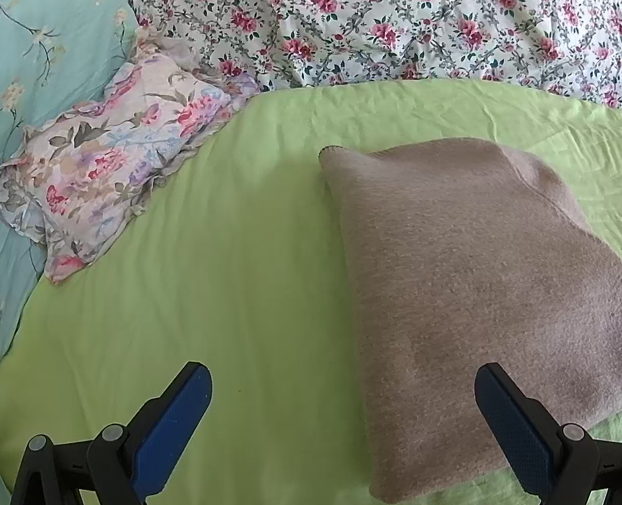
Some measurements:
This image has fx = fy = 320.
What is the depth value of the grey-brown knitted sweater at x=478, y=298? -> It's roughly 168 millimetres from the lens.
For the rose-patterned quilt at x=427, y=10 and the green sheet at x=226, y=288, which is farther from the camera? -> Looks like the rose-patterned quilt.
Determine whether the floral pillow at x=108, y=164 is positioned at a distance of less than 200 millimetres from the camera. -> No
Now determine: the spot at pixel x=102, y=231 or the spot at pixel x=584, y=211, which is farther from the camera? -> My answer is the spot at pixel x=102, y=231.
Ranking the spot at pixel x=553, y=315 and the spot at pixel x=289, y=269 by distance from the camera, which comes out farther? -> The spot at pixel x=289, y=269 is further away.
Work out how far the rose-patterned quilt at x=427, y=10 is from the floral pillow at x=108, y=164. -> Around 521 millimetres.
